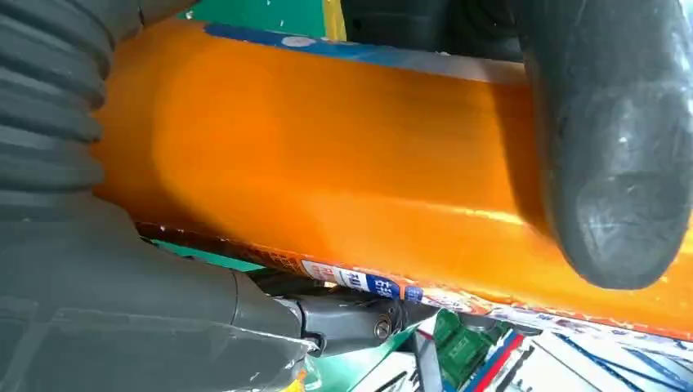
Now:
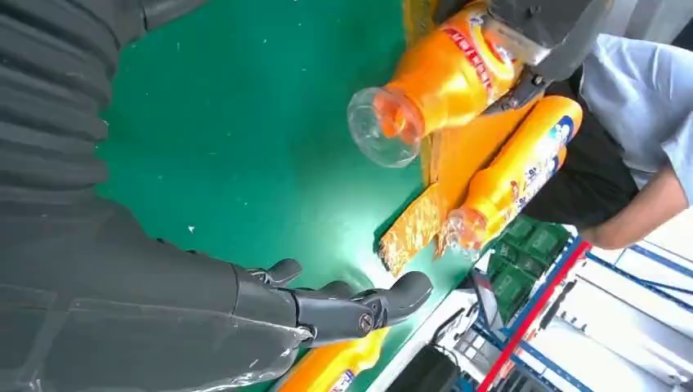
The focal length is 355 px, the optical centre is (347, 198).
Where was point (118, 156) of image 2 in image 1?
out of view
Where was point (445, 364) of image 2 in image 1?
out of view
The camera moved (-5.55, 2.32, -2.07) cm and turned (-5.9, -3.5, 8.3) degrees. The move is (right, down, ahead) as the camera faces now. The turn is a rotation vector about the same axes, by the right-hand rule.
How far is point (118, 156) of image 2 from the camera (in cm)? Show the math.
Same point in image 1: out of view, so can't triangulate
Depth by eye: about 20.3 cm
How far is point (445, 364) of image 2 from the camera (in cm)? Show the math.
Same point in image 1: out of view, so can't triangulate
Depth by eye: about 95.7 cm
